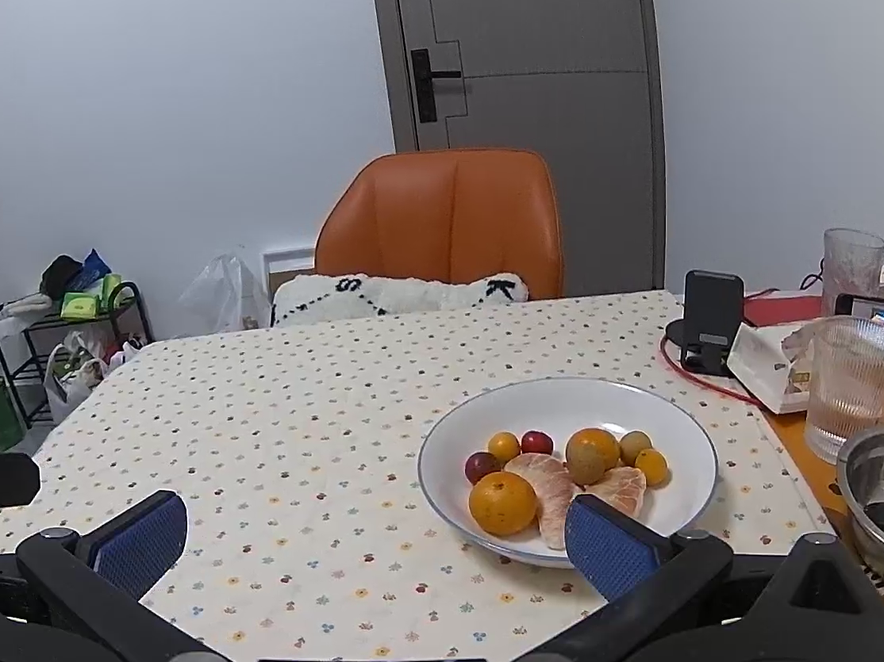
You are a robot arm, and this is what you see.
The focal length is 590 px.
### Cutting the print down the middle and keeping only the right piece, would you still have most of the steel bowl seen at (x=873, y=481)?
yes

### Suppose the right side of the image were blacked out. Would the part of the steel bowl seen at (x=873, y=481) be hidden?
yes

